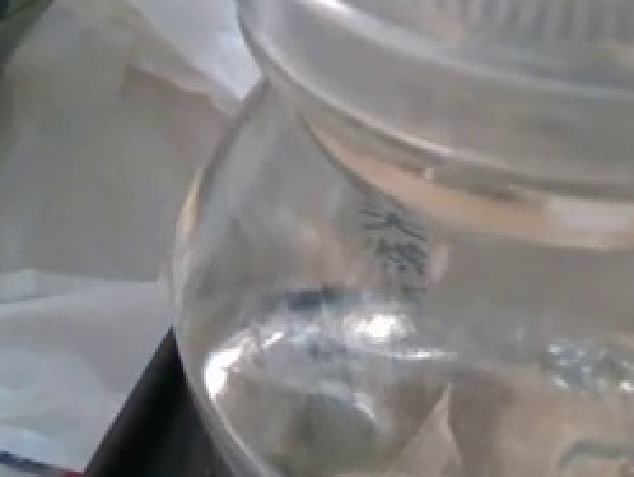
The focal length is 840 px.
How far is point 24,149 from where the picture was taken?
0.319 m

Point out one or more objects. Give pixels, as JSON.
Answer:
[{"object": "clear bottle", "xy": [528, 373]}]

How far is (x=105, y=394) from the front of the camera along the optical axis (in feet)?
0.824

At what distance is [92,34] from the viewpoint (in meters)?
0.360

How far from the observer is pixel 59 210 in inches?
12.25

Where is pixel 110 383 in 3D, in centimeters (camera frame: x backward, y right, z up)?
(-25.4, -6.2, -4.5)

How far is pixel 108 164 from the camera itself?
0.336 metres

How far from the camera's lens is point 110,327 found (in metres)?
0.264

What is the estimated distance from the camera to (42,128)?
12.93 inches

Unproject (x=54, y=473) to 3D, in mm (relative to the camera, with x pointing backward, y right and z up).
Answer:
(-250, -79, -71)

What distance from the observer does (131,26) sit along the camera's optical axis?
1.163 ft
